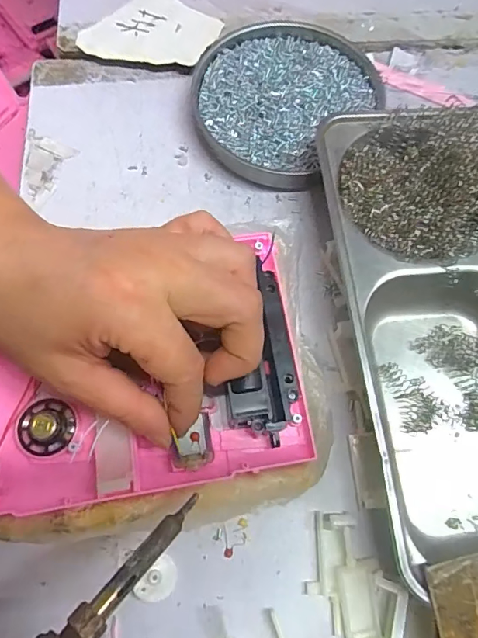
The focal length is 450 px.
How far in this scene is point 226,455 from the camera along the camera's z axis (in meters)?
0.238

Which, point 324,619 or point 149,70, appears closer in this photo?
point 324,619

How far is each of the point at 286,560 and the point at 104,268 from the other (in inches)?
7.38

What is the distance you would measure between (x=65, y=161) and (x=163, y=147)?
0.072m

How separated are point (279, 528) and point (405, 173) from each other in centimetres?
22.5

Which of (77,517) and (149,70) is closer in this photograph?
(77,517)

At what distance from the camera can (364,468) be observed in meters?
0.263

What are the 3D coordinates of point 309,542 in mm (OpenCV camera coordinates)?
(39, 125, 252)

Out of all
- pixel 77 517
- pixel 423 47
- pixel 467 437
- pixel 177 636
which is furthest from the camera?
pixel 423 47

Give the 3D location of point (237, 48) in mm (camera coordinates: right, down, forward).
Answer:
(-1, -209, 349)

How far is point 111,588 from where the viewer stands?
16.5 cm

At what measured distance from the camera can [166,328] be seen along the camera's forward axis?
181 mm

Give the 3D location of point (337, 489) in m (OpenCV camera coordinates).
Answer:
(0.057, 0.098, 0.261)

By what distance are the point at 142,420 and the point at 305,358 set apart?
0.330 ft

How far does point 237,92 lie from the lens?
0.343 metres

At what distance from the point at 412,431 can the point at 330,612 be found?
0.108m

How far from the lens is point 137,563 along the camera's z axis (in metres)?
0.171

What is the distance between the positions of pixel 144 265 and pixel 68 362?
5.2 cm

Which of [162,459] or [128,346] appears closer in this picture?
[128,346]

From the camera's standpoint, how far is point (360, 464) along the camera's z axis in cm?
26.5

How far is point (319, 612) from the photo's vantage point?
0.790 feet

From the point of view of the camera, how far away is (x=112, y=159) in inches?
13.07

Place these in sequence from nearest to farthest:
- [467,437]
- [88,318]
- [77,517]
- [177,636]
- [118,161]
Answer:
[88,318]
[77,517]
[177,636]
[467,437]
[118,161]
